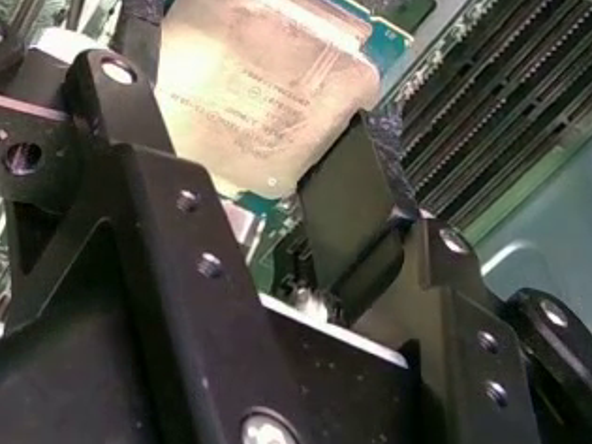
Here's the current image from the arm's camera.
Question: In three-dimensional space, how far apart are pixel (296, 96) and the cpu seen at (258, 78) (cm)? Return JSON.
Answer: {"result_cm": 0.8}

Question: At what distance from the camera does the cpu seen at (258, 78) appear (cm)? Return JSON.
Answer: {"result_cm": 14.1}

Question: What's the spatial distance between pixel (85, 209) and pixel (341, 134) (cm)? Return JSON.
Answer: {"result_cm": 7.4}

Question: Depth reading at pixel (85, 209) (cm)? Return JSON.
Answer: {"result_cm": 9.0}

